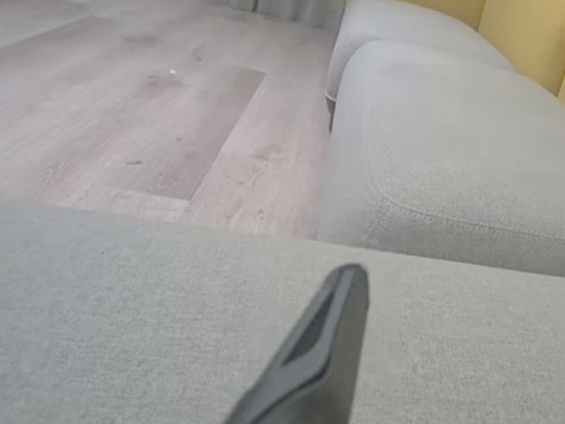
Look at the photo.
Could you estimate how far the spot at pixel (75,277) is from the camera in millimeters?
Answer: ~400mm
distance the spot at pixel (41,61) and the spot at pixel (345,367)
Report lengths in millimeters.
Answer: ~2158mm
I'd like the distance from the camera to the spot at pixel (130,342). Report lengths in millimeters.
Answer: ~343mm
I'm trying to figure out if the spot at pixel (345,367) or the spot at pixel (443,87) is closer to the camera. Which?
Answer: the spot at pixel (345,367)
Not the pixel distance, the real one: how far is the spot at pixel (75,277) from the spot at pixel (190,353) in millimeters?
Answer: ~101mm
3000mm: is the spot at pixel (138,118) farther than that from the camera? Write 1 for yes and 0 for no.
Answer: 0
please estimate depth for the spot at pixel (41,61)
Report lengths in millimeters.
Answer: ~2075mm
Please tell me the depth of the spot at pixel (190,353) as seen from the camera. Report lengths in millimeters.
Answer: ~337mm
